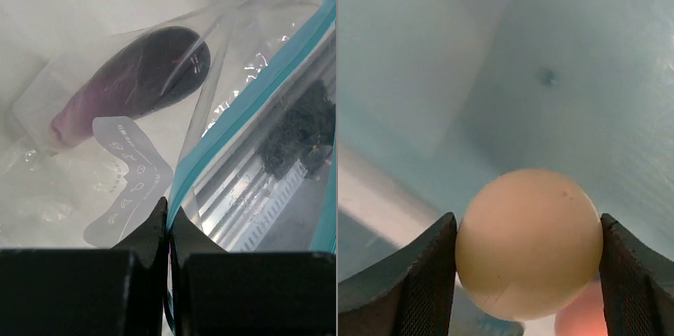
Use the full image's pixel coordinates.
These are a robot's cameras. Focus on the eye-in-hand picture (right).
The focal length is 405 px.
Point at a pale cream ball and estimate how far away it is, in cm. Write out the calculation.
Position in the image: (529, 242)
Endpoints: (472, 299), (582, 190)
Span in pixels = sqrt((582 - 472)^2 + (299 - 190)^2) = 155 px
Physical span ≈ 5.1 cm
Distance = focal length * physical span / span in pixels = 405 * 5.1 / 155 = 13.3 cm
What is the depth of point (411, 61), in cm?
18.4
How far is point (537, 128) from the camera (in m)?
0.184
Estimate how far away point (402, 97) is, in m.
0.192
